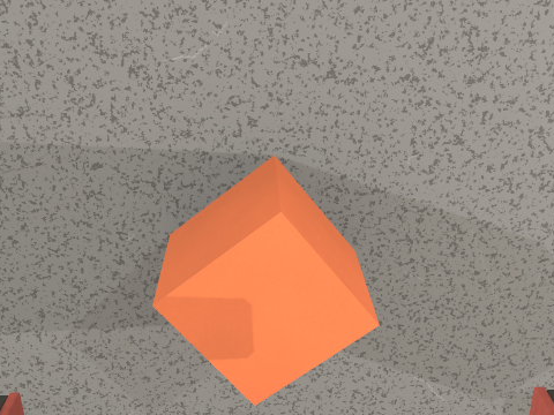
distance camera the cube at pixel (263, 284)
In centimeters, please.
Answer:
About 15.9cm
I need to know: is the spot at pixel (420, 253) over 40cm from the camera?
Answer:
No
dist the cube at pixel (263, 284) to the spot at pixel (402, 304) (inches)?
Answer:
About 2.7in
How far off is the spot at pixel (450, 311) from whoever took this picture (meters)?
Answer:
About 0.212m
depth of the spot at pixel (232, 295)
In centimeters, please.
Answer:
About 16.0cm
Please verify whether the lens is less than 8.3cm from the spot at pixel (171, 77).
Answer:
No
